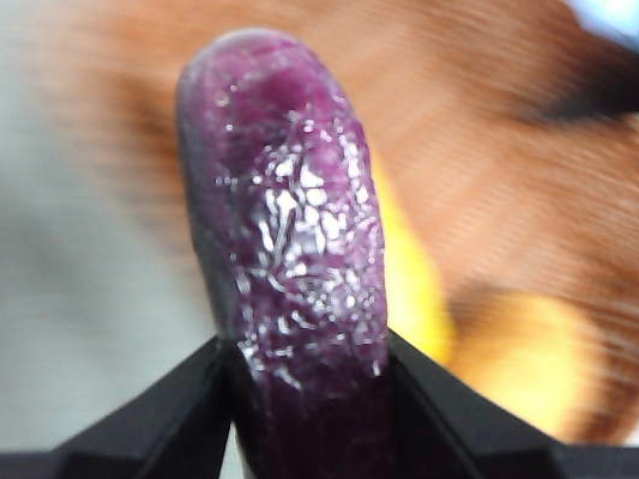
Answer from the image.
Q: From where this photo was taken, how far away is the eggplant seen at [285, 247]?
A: Approx. 10.8 centimeters
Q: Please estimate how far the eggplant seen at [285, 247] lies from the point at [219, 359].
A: Approx. 3.3 centimeters
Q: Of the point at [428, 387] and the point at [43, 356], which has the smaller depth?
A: The point at [428, 387]
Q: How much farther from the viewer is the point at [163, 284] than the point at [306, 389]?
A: Approx. 26.7 centimeters
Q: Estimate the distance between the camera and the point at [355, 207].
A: Approx. 11.3 centimeters
